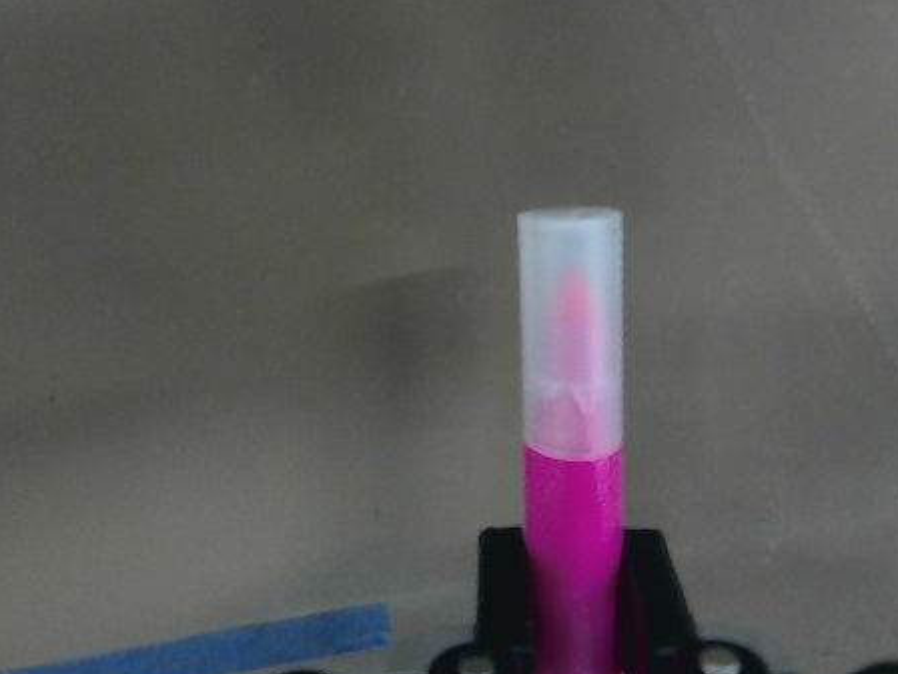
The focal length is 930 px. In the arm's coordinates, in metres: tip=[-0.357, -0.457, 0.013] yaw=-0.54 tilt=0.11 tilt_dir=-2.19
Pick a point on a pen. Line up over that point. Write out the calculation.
Pen: at (570, 247)
Spot straight below the gripper: (570, 585)
Error right in the picture ≈ -0.001 m
Error up in the picture ≈ 0.062 m
Picture right, in the arm's axes = (cos(yaw), sin(yaw)) = (cos(-0.54), sin(-0.54)) = (0.858, -0.514)
Picture up, in the arm's axes = (-sin(yaw), cos(yaw)) = (0.514, 0.858)
Move = error right * picture right + error up * picture up = -0.001 * (0.858, -0.514) + 0.062 * (0.514, 0.858) = (0.031, 0.054) m
Target = tip + move = (-0.357, -0.457) + (0.031, 0.054) = (-0.326, -0.403) m
Distance to move = sqrt(0.031^2 + 0.054^2) = 0.062 m
Lined up before moving (within 0.02 m)? 0.062 >= 0.02, so no
